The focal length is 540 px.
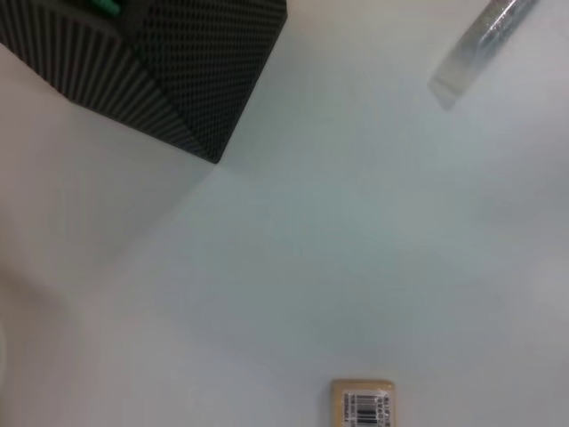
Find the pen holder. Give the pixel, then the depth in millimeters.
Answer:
[152,72], 136 millimeters

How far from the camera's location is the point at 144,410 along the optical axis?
20.4 cm

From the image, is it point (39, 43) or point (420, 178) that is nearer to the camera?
point (39, 43)

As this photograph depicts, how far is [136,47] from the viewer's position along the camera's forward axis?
4.88 inches

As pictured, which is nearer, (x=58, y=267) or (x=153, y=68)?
(x=153, y=68)

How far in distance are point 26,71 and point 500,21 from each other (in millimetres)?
197

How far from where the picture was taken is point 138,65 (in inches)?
5.23

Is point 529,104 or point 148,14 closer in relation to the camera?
point 148,14

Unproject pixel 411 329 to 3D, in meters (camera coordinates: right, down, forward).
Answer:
(0.049, 0.042, 0.202)

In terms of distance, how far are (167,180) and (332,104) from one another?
73mm

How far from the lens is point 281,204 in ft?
0.703

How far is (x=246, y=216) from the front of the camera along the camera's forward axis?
0.214m

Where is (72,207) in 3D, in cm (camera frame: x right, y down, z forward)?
(-8.3, -0.3, 22.0)

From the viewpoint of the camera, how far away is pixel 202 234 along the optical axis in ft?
0.703

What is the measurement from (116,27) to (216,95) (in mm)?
69

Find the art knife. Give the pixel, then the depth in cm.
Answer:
(484,40), 21.8 cm

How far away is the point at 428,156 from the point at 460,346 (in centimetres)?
7.3

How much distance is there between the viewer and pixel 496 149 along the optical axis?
0.694 ft

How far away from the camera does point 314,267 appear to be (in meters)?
0.209
